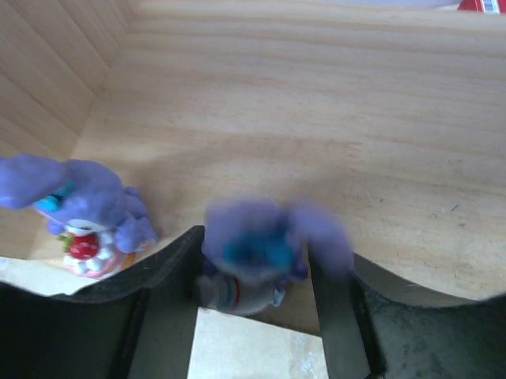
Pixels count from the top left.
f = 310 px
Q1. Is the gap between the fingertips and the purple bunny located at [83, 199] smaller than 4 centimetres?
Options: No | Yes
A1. No

